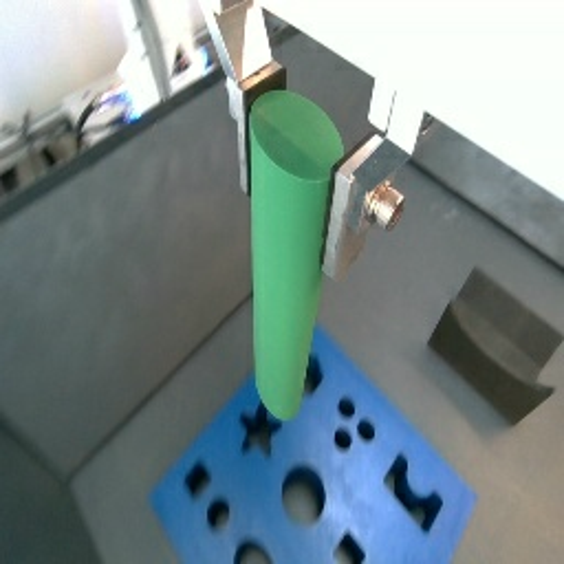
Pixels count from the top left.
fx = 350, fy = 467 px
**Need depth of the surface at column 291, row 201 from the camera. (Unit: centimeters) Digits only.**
12.0

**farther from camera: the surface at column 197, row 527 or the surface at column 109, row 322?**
surface at column 109, row 322

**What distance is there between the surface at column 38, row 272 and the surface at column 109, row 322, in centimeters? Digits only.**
8.1

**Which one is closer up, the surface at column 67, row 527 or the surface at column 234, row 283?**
surface at column 67, row 527

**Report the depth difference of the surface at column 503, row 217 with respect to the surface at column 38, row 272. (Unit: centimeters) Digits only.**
18.2

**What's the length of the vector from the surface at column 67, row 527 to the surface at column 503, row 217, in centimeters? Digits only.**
66.2

